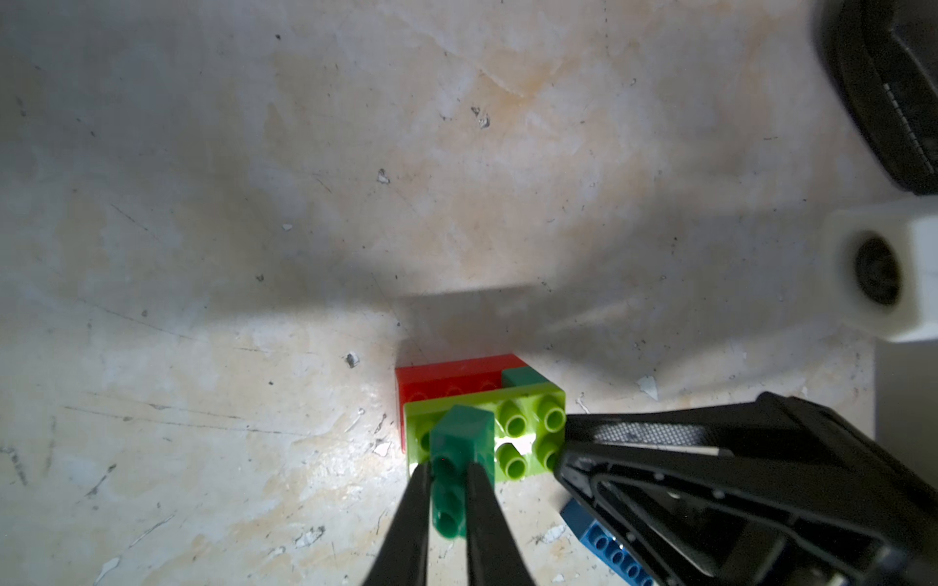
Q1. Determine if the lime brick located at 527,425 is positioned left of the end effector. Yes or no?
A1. no

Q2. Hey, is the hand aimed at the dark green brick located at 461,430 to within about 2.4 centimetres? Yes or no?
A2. yes

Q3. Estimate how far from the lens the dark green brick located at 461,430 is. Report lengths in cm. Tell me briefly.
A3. The dark green brick located at 461,430 is at a depth of 9.5 centimetres.

